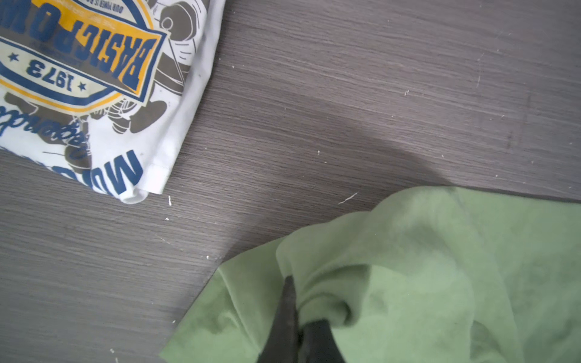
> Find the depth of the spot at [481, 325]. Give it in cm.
Approx. 20.7 cm
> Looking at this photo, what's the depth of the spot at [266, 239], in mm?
Approx. 216 mm
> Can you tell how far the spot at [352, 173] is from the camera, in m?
Approx. 0.218 m
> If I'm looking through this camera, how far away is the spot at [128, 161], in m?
Approx. 0.175 m
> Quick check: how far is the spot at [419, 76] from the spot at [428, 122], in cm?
Approx. 4.7 cm
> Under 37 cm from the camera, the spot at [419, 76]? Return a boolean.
True
